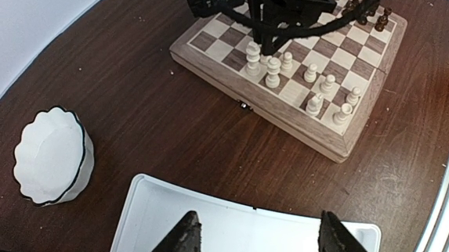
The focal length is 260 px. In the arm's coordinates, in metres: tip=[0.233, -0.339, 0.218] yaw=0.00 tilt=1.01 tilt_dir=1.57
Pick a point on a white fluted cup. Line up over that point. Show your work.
White fluted cup: pixel (51, 155)
Spot straight below the gripper: (261, 236)
Error right in the image ≈ -0.307 m
Error up in the image ≈ 0.074 m
Image right, in the arm's axes = (cos(yaw), sin(yaw)) = (cos(0.00), sin(0.00)) = (1.000, 0.000)
Image up, in the arm's axes = (-sin(yaw), cos(yaw)) = (0.000, 1.000)
Move = error right × image right + error up × image up = -0.307 × (1.000, 0.000) + 0.074 × (0.000, 1.000) = (-0.307, 0.074) m
Goal = tip + move = (0.233, -0.339) + (-0.307, 0.074) = (-0.074, -0.265) m
Length of the move = √((-0.307)² + 0.074²) = 0.316 m
Already lined up (within 0.02 m)? 0.316 ≥ 0.02, so no
